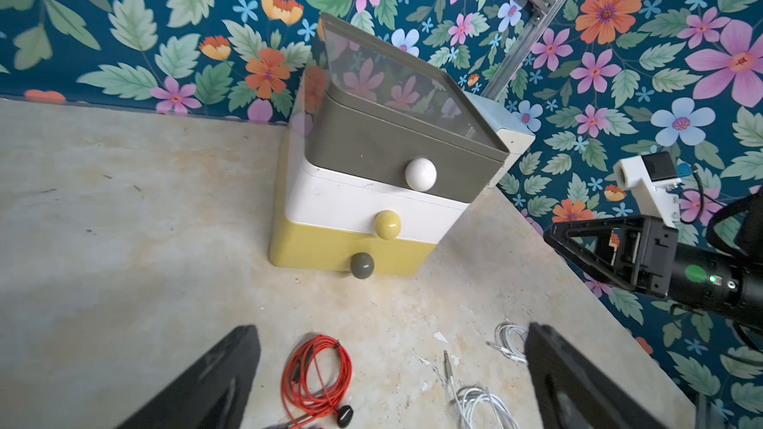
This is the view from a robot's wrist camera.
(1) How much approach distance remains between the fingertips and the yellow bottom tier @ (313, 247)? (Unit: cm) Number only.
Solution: 18.7
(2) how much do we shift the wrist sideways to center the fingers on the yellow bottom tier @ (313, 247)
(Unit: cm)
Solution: left by 9.3
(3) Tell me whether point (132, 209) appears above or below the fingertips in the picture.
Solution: above
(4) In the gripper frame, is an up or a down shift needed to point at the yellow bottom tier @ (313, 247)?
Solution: down
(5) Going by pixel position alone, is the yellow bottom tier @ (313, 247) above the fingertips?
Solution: yes
